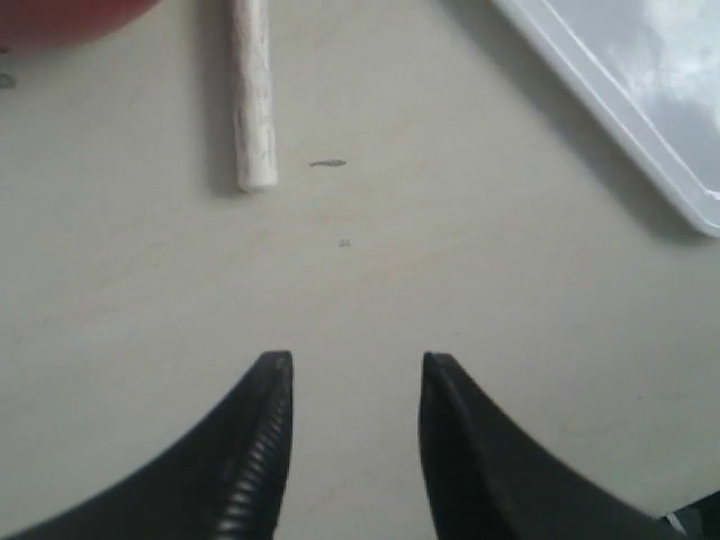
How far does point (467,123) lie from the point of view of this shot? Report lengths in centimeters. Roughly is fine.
22 cm
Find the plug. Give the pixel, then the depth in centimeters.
No plug in view, so I can't say.
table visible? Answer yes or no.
Yes
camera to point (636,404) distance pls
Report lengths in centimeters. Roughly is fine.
26 cm
